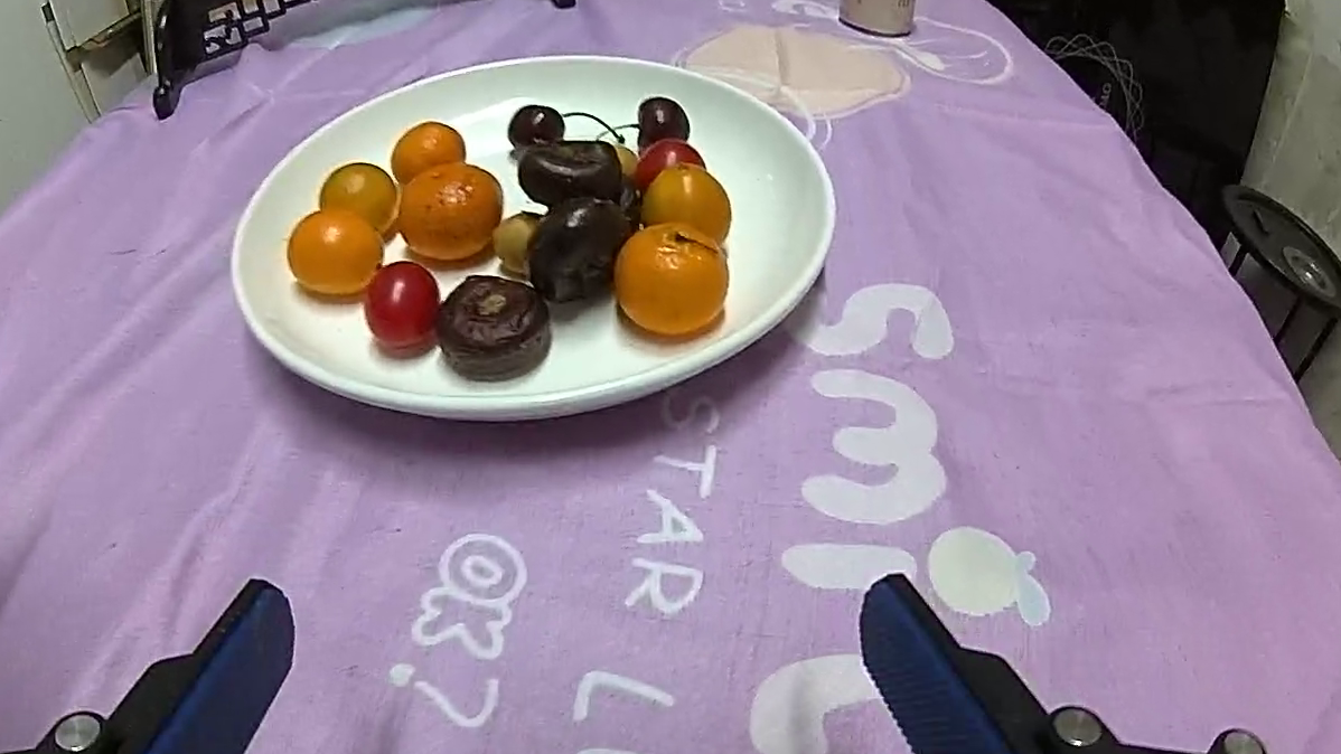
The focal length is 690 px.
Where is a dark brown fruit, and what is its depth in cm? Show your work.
Location: (494, 332)
Endpoints: (434, 327), (550, 327)
Size in the image = 550 − 434 = 116 px
Actual size ≈ 4.0 cm
Distance from the camera = focal length × actual size / size in the image = 690 × 4.0 / 116 = 23.8 cm
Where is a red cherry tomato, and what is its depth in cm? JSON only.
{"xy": [401, 292], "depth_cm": 23.8}
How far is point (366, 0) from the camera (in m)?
0.557
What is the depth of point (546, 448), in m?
0.227
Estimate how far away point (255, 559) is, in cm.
20.3
